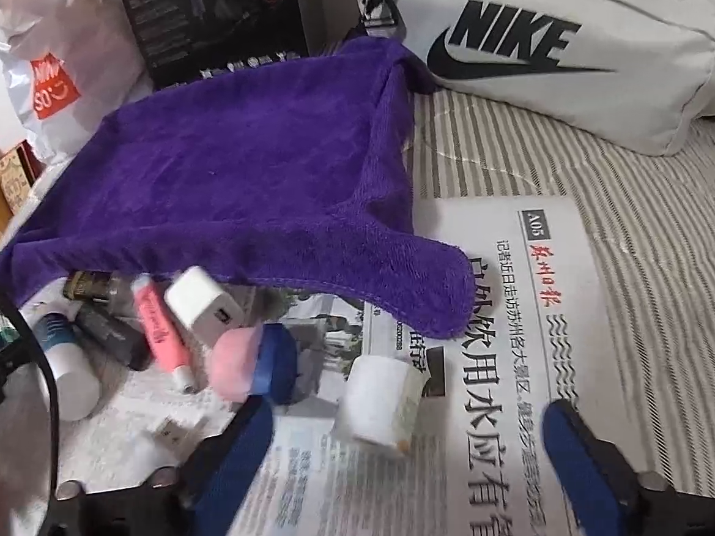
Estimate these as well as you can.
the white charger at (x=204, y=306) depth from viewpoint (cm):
15.2
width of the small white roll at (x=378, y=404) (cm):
2.9
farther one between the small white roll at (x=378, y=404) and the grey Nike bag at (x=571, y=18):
grey Nike bag
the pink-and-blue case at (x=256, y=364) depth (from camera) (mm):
143
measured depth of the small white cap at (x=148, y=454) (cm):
11.9
